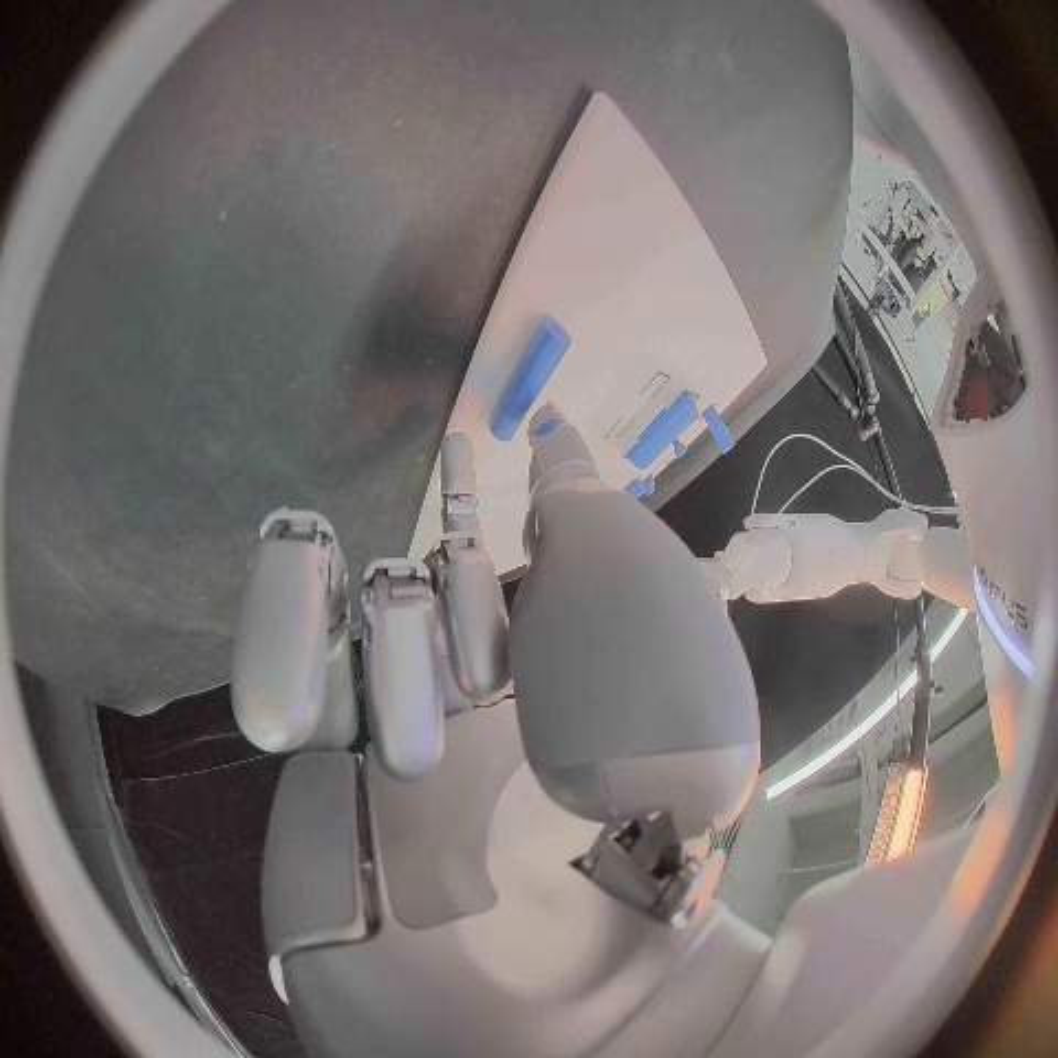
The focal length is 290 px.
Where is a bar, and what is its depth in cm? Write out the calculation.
Pixel: (530, 375)
Edges: (499, 439), (559, 324)
Size in the image = √((559 − 499)² + (439 − 324)²) = 130 px
True size ≈ 5.3 cm
Depth = focal length × true size / size in the image = 290 × 5.3 / 130 = 11.8 cm
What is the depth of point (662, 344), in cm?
16.2
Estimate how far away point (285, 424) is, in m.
0.09
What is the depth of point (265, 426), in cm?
8.3
